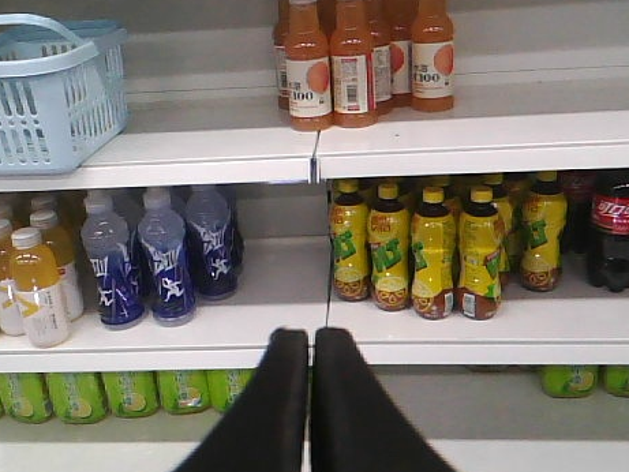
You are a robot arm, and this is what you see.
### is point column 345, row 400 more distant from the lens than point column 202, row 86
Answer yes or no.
No

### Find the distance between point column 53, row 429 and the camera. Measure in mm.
1258 millimeters

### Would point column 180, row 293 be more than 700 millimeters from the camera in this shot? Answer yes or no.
Yes

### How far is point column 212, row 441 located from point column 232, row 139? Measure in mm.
903 millimeters

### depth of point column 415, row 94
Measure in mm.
1029 millimeters

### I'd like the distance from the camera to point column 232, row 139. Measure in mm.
964 millimeters

